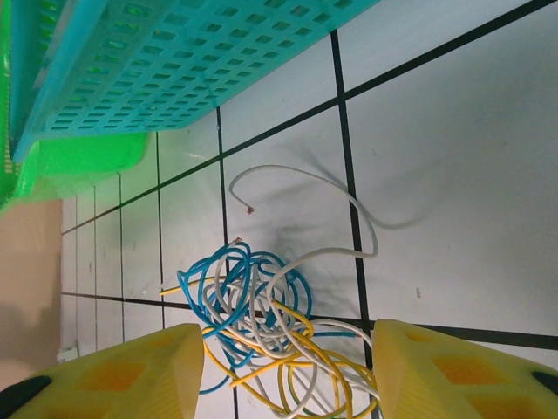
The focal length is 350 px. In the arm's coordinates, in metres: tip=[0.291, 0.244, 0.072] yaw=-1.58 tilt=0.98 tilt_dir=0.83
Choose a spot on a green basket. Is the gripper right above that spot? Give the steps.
Green basket: at (61, 168)
Spot straight below the gripper: (401, 313)
Offset right in the image ≈ -0.235 m
Offset up in the image ≈ 0.095 m
Image right, in the arm's axes = (cos(yaw), sin(yaw)) = (cos(-1.58), sin(-1.58)) = (-0.009, -1.000)
Image up, in the arm's axes = (-sin(yaw), cos(yaw)) = (1.000, -0.009)
Move = offset right × image right + offset up × image up = -0.235 × (-0.009, -1.000) + 0.095 × (1.000, -0.009) = (0.097, 0.234) m
New position = tip + move = (0.291, 0.244) + (0.097, 0.234) = (0.388, 0.478) m
Distance to move = √(0.097² + 0.234²) = 0.253 m
Lined up (within 0.02 m)? 0.253 ≥ 0.02, so no
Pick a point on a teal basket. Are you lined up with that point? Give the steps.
Teal basket: at (101, 65)
Spot straight below the gripper: (401, 313)
Offset right in the image ≈ -0.067 m
Offset up in the image ≈ 0.097 m
Image right, in the arm's axes = (cos(yaw), sin(yaw)) = (cos(-1.58), sin(-1.58)) = (-0.009, -1.000)
Image up, in the arm's axes = (-sin(yaw), cos(yaw)) = (1.000, -0.009)
Move = offset right × image right + offset up × image up = -0.067 × (-0.009, -1.000) + 0.097 × (1.000, -0.009) = (0.098, 0.066) m
New position = tip + move = (0.291, 0.244) + (0.098, 0.066) = (0.389, 0.310) m
Distance to move = √(0.098² + 0.066²) = 0.118 m
Lined up (within 0.02 m)? 0.118 ≥ 0.02, so no
